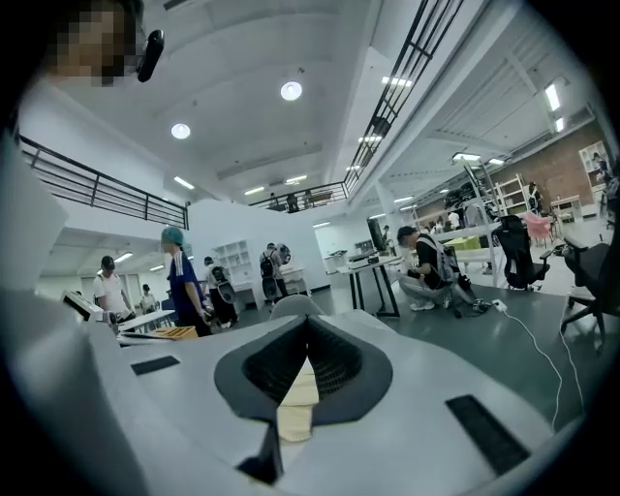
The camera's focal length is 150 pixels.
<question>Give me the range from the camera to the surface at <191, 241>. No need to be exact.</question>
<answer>4.0 m</answer>
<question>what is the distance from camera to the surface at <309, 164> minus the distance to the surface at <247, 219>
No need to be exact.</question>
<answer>3.3 m</answer>
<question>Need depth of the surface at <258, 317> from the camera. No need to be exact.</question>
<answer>2.9 m</answer>
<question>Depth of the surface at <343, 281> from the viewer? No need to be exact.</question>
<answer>4.3 m</answer>
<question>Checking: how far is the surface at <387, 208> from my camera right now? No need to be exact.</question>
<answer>3.2 m</answer>
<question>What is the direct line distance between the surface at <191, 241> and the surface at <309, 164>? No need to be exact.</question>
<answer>6.7 m</answer>
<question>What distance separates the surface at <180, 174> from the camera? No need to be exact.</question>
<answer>4.0 m</answer>
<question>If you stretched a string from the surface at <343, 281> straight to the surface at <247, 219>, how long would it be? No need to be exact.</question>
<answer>3.4 m</answer>
